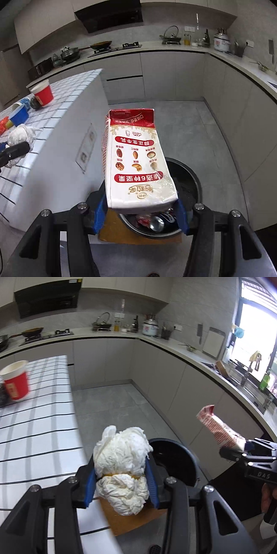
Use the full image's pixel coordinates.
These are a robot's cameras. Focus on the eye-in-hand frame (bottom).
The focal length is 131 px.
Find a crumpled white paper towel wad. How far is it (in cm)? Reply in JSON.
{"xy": [122, 468], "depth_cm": 9.3}
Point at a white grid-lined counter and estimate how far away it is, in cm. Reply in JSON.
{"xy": [18, 447], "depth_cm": 15.7}
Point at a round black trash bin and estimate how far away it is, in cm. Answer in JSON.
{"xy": [180, 460], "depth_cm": 45.8}
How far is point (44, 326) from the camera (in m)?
1.267
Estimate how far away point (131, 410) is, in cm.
158.8
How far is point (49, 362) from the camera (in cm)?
39.6
